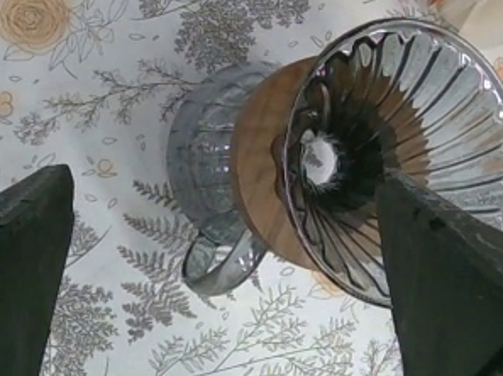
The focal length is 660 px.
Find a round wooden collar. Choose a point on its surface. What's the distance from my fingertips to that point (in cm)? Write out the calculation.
Where the fingertips would meet: at (220, 185), depth ≈ 14.9 cm
Round wooden collar: at (266, 110), depth ≈ 29.5 cm
Forward = object depth - fingertip depth = 29.5 - 14.9 = 14.6 cm
Right of the fingertips ≈ 1.8 cm
Down from the fingertips ≈ -1.4 cm
Distance = √(forward² + right² + down²) = √(14.6² + 1.8² + (-1.4)²) = 14.8 cm
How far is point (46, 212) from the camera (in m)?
0.129
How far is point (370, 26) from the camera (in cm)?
25.6
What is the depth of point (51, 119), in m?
0.365
